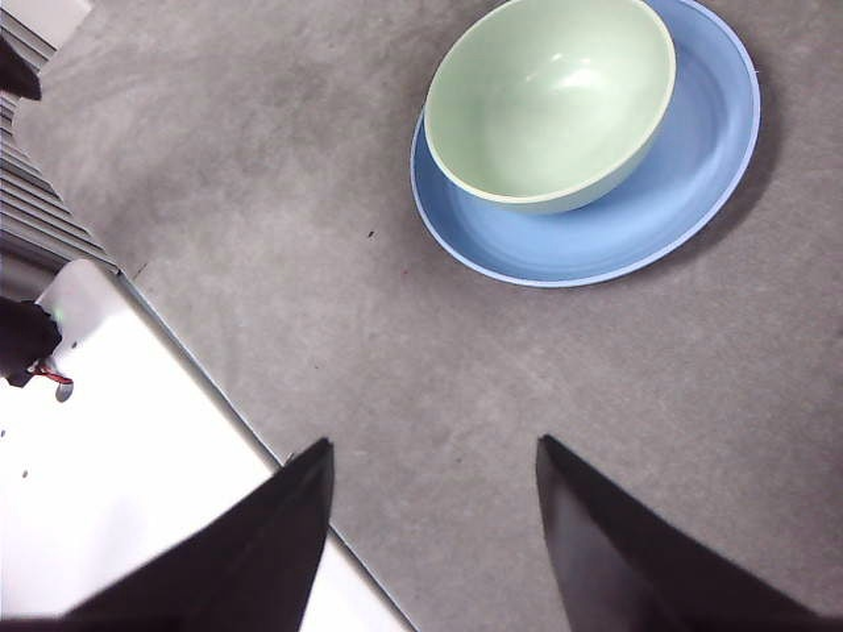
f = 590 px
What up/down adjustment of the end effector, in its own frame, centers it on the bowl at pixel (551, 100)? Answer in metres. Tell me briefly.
It's 0.06m up in the gripper's frame.
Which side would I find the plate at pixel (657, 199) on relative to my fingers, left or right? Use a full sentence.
Compared with the jaws, the plate at pixel (657, 199) is off to the right.
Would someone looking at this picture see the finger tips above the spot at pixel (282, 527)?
Yes.
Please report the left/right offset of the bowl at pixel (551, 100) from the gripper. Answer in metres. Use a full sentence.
Compared with the fingertips, the bowl at pixel (551, 100) sits off to the side by 0.08m right.
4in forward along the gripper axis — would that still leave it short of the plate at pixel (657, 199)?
Yes.
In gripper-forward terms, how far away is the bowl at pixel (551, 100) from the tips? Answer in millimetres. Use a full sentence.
Depth-wise, along the approach, the bowl at pixel (551, 100) lies in front of the fingers by 298mm.
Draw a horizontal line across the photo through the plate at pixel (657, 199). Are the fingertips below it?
Yes.
